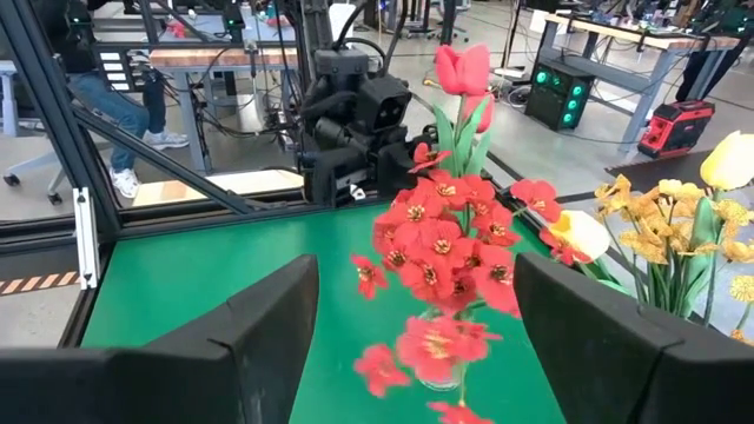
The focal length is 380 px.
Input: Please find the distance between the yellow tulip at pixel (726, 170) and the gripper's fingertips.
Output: About 0.325 m
